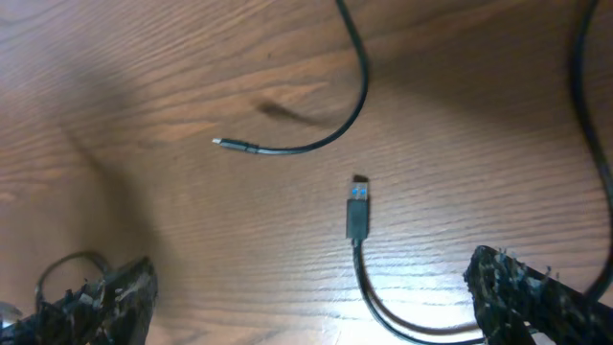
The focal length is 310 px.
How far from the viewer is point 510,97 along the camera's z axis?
185mm

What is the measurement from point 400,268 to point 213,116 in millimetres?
196

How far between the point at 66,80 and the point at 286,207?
31.5cm

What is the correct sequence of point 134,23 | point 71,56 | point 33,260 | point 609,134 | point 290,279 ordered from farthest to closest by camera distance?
1. point 33,260
2. point 71,56
3. point 134,23
4. point 290,279
5. point 609,134

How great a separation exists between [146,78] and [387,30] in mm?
233

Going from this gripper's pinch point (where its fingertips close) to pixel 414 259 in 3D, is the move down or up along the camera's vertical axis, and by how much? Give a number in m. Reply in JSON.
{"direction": "down", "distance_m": 0.025}

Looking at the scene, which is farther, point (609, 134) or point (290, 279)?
point (290, 279)

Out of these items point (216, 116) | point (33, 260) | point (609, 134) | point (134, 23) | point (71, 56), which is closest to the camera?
point (609, 134)

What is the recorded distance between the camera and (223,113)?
269 millimetres

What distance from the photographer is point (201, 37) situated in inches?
10.92

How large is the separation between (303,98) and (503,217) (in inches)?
6.17

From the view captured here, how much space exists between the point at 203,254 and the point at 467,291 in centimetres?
21.3

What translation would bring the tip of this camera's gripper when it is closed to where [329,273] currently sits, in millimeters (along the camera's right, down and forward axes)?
(20, 42, 139)

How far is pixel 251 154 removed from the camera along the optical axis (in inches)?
10.19

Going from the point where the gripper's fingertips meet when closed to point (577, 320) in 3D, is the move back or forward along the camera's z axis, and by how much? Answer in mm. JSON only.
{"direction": "back", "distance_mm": 36}

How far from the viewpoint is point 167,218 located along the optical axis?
0.30m

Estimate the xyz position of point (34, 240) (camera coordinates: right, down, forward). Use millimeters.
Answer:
(-342, 87, 390)

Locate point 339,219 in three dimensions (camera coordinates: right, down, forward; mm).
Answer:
(26, 36, 230)

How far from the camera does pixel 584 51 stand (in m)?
0.17

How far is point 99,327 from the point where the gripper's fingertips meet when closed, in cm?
5.3

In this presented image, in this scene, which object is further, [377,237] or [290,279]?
[290,279]

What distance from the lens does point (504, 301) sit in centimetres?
7.9

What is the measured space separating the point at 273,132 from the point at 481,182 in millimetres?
152

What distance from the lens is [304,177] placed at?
0.788ft

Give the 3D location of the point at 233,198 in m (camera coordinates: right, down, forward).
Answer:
(-0.060, 0.024, 0.267)

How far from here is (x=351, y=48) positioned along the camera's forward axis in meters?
0.22

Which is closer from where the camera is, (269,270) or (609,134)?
(609,134)
